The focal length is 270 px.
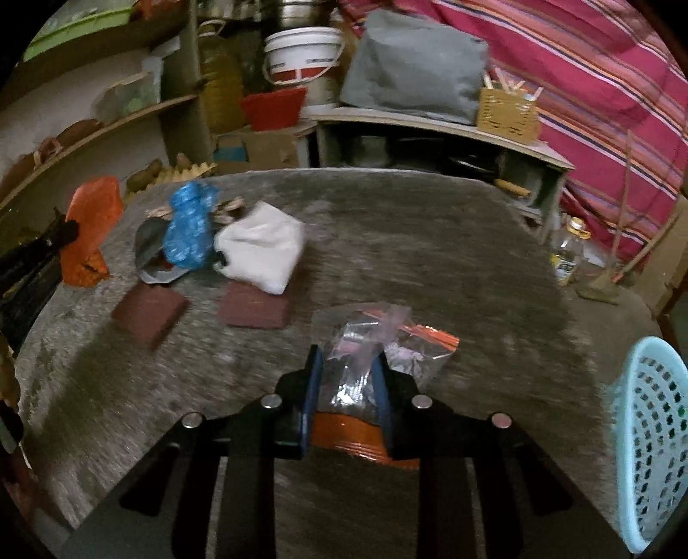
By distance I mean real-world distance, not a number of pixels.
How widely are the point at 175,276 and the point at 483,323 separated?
304 mm

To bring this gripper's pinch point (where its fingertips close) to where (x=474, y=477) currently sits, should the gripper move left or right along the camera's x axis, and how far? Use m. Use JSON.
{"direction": "right", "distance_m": 0.066}

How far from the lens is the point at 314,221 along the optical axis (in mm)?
310

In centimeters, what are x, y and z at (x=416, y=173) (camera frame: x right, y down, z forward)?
(11.9, -18.3, 40.4)

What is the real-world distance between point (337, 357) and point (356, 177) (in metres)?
0.334

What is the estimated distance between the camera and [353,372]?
0.118 metres

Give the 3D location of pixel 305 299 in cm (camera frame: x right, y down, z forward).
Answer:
(-3.3, 1.4, 22.0)

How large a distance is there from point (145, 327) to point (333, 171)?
13.94 inches

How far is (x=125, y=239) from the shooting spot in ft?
1.048

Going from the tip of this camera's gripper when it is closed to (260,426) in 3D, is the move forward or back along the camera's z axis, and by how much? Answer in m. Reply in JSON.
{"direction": "back", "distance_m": 0.067}

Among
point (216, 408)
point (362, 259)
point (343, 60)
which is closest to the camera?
point (216, 408)

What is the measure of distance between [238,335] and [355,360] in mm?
114

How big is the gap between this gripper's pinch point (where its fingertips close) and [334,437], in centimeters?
4.3

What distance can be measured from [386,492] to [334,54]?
44.30 inches

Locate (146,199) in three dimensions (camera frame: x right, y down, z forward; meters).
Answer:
(-0.409, -0.172, 0.413)

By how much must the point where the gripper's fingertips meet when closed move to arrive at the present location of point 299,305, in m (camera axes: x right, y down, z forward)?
(-0.038, -0.018, 0.086)

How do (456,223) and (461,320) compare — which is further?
(456,223)

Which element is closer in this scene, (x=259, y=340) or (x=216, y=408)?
(x=216, y=408)

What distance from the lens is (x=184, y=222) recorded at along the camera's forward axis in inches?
8.84

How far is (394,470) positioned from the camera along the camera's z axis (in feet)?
0.396

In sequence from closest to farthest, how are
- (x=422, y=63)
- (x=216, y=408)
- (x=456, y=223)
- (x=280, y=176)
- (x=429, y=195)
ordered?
(x=216, y=408)
(x=456, y=223)
(x=429, y=195)
(x=280, y=176)
(x=422, y=63)

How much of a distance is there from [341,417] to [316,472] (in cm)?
5.8

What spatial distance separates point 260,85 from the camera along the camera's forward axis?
32.16 inches

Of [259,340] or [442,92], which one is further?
[442,92]

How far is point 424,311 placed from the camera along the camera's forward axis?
0.672 feet

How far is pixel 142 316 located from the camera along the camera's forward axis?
0.197 m

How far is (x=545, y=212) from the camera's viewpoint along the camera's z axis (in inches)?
23.90
